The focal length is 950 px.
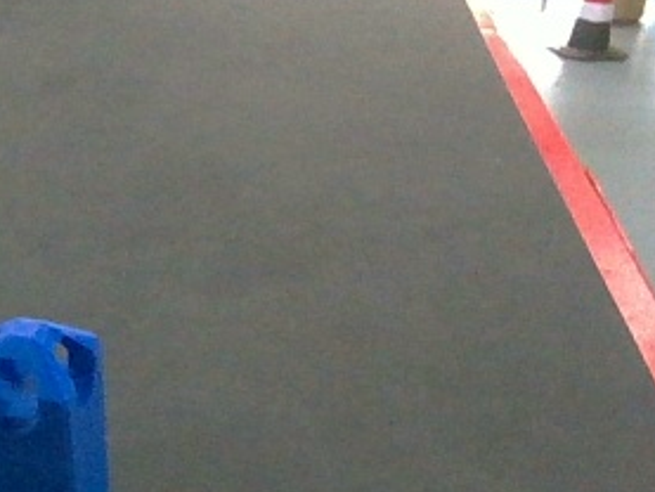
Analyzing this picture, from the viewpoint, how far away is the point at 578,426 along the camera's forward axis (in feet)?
1.554

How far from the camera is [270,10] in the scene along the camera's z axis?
1.188 metres

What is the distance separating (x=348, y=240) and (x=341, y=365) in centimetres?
15.5

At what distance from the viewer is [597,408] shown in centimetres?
49.0

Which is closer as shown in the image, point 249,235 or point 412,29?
point 249,235

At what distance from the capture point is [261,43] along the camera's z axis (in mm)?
1055

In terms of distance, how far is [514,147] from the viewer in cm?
83.2

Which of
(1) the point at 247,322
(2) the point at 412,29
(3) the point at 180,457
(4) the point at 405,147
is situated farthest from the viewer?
(2) the point at 412,29

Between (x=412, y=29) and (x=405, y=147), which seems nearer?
(x=405, y=147)

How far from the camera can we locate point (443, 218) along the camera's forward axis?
2.259ft

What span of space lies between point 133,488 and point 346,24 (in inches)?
33.11

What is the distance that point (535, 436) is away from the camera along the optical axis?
0.464 meters

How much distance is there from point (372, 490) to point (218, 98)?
1.792 feet

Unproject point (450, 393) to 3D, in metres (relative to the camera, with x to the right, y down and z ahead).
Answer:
(0.062, 0.076, 0.491)

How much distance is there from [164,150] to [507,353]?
0.359 m

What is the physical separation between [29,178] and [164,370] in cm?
27.7

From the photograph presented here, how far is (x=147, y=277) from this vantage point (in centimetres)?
56.9

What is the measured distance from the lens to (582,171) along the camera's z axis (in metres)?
0.793

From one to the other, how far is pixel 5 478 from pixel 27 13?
902 mm

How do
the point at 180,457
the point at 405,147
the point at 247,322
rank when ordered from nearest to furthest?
1. the point at 180,457
2. the point at 247,322
3. the point at 405,147

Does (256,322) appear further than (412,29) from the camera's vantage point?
No

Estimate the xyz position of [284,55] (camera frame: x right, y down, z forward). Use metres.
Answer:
(-0.047, -0.205, 1.024)

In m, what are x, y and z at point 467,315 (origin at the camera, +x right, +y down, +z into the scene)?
(0.080, 0.041, 0.565)
